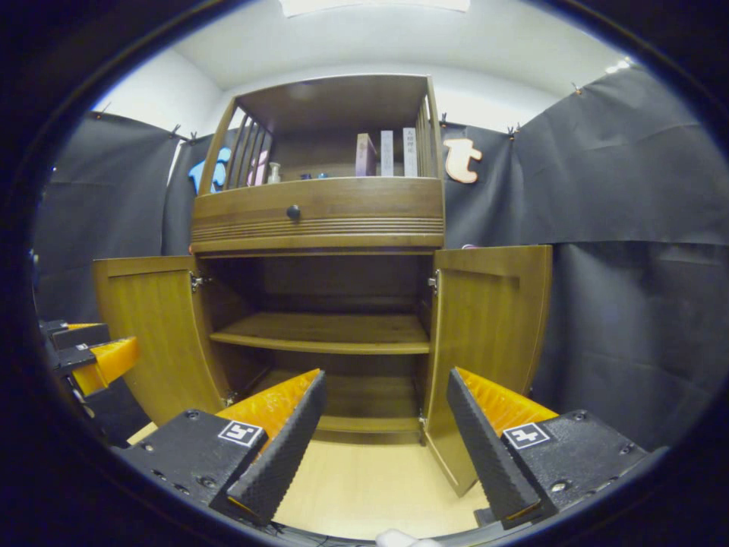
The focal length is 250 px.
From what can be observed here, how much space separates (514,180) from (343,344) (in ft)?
4.106

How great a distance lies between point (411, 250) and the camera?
1.490 feet

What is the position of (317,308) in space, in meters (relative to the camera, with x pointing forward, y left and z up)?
(0.833, 0.168, -0.139)

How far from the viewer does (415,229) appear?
1.461 ft

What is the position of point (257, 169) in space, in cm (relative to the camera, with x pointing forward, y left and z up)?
(77.3, 41.1, 43.8)

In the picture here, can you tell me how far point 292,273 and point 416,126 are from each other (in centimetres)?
72.8

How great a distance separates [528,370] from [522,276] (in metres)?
0.104

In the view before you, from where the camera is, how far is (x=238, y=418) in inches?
3.17

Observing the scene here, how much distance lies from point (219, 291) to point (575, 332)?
1248 millimetres

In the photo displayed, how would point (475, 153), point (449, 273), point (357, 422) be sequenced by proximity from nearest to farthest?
point (449, 273) → point (357, 422) → point (475, 153)

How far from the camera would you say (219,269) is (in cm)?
57.5

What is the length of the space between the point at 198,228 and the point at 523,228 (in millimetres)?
1342

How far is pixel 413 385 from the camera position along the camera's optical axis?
0.787 meters

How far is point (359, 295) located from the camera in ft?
2.756

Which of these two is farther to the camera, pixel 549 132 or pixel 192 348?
pixel 549 132

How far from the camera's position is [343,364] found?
2.888 ft

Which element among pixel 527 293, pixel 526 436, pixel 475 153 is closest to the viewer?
pixel 526 436

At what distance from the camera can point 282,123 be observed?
735 mm

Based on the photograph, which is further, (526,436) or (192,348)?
(192,348)

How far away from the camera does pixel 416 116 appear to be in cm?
67.8

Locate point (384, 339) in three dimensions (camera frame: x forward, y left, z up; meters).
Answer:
(0.552, -0.046, -0.178)

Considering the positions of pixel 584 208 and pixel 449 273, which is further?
pixel 584 208

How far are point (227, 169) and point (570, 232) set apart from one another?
125.8cm
